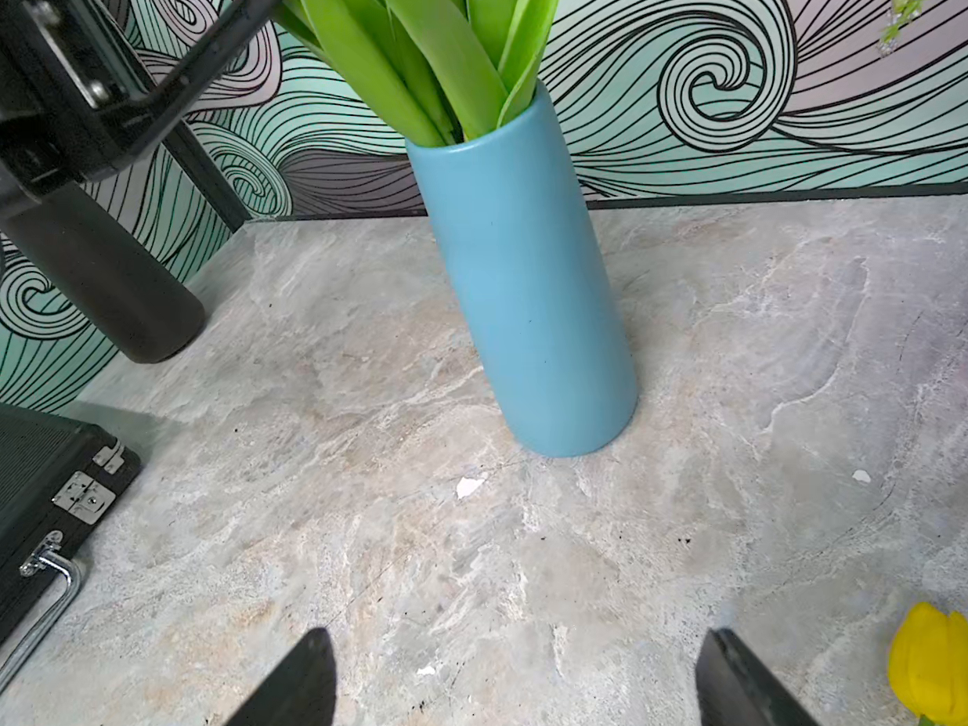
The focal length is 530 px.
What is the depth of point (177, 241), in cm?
78.8
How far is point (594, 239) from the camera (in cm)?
29.6
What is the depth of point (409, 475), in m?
0.412
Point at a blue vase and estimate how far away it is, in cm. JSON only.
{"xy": [503, 199], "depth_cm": 24.7}
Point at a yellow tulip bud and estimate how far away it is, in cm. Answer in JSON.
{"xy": [937, 679], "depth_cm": 22.5}
